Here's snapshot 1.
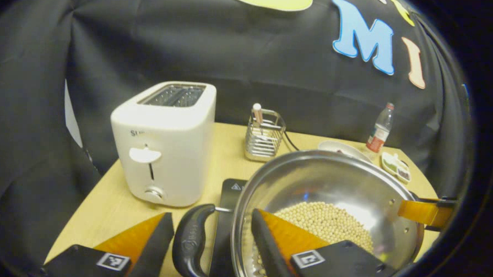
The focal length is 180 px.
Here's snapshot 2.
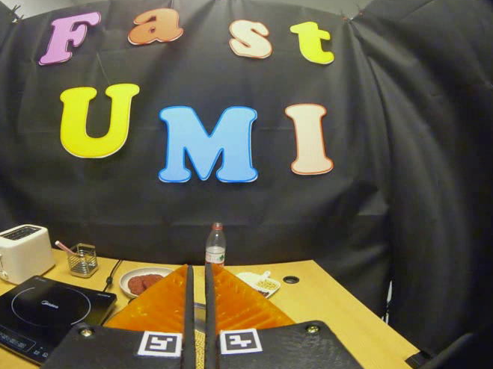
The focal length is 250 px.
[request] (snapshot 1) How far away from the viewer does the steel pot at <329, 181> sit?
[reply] About 10.4 in.
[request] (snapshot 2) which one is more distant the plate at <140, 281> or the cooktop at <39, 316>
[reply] The plate is the more distant one.
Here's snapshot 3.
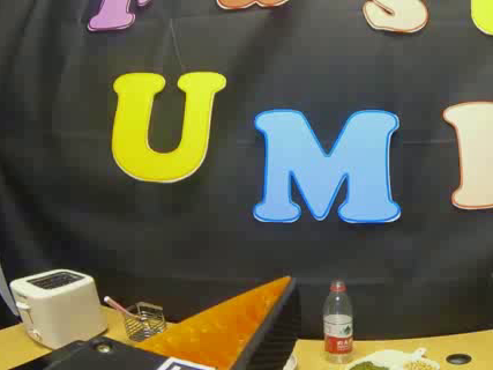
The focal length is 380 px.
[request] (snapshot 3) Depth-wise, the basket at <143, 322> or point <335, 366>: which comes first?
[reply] Point <335, 366> is nearer the lens.
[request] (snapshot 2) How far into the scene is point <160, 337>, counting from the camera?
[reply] Its depth is about 2.5 in.
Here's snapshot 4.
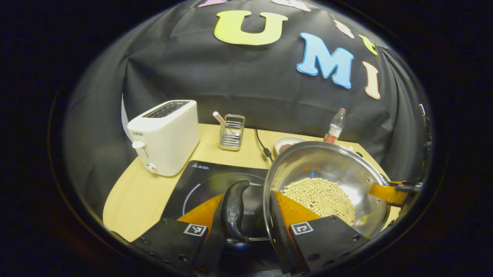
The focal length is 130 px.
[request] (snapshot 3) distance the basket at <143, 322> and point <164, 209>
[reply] I get 12.9 in.
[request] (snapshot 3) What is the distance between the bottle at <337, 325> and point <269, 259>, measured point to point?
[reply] Somewhere around 9.9 in.
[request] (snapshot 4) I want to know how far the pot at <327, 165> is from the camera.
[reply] Somewhere near 9.2 in.
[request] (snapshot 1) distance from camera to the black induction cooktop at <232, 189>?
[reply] 10.4 in or so.
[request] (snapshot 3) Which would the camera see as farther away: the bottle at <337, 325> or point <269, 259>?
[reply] Point <269, 259> is further away.
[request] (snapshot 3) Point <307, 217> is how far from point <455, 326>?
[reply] roughly 18.9 in
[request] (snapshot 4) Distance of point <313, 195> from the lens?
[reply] 7.5 in from the camera.
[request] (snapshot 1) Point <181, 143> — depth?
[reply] The camera is 7.3 in from point <181, 143>.
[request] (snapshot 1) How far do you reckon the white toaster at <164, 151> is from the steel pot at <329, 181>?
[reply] The distance is about 10.0 in.
